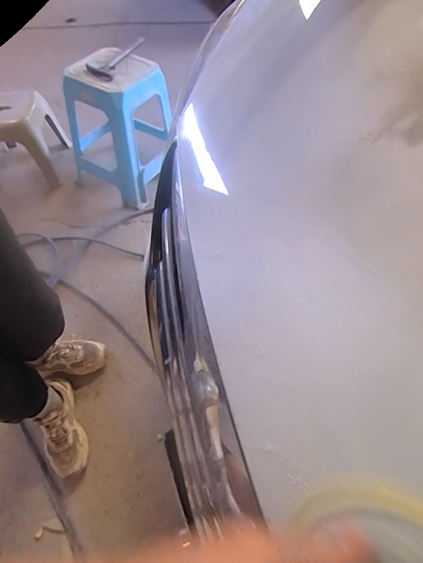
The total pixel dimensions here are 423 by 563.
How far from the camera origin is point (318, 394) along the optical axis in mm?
232

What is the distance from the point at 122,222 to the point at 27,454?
0.92 m

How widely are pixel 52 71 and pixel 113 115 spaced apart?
4.754 feet

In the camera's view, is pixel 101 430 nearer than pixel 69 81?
Yes

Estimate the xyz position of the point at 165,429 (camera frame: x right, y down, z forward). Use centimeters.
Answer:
(-13.6, 44.1, 105.0)

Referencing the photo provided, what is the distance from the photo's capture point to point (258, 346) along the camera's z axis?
0.26m

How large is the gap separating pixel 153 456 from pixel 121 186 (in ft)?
3.48

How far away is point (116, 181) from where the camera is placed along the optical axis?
1.50m

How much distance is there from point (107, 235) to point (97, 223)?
9.6cm

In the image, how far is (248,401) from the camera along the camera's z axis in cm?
25.3

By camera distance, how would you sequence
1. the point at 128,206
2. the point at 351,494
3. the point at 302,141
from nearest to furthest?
the point at 351,494 → the point at 302,141 → the point at 128,206

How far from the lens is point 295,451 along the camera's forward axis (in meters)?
0.23

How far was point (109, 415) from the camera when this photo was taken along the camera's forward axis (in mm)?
1098

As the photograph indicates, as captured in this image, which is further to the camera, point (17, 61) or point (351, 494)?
point (17, 61)

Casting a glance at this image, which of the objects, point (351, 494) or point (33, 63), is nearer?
point (351, 494)

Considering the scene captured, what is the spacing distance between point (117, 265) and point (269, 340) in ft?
4.02

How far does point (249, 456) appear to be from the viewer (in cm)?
24.3

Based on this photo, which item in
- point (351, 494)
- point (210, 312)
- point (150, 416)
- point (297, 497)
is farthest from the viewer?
point (150, 416)

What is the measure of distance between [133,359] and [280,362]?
987mm

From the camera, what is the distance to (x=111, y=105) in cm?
122.8

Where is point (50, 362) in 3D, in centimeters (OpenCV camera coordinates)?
(-48.5, 24.4, 106.1)

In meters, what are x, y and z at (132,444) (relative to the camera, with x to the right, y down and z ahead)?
(-0.234, 0.482, 1.043)

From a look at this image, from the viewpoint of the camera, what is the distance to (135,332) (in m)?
1.21
